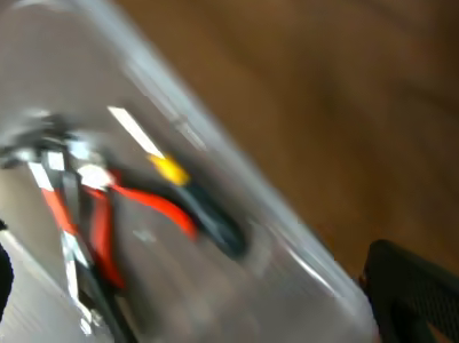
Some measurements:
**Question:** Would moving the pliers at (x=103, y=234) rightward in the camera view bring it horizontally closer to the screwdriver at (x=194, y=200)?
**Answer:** yes

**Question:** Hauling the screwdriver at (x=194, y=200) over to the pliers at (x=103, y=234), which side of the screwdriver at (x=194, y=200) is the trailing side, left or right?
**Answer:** right

